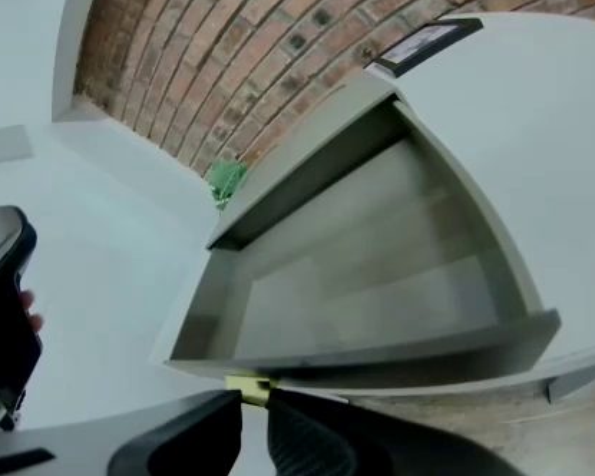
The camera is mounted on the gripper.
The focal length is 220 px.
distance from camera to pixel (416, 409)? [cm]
The distance from the camera to pixel (416, 409) is 52.8 centimeters.
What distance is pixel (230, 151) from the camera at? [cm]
Measured from the camera, pixel (230, 151) is 65.2 centimeters away.
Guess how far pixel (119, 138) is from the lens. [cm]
The range from the camera to pixel (119, 138) is 56.0 centimeters.
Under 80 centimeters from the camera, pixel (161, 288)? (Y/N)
Y.
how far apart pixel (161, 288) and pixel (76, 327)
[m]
A string stretched from pixel (161, 288) to pixel (76, 327) would measure 0.282 meters.
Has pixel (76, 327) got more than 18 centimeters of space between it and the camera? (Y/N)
Y.
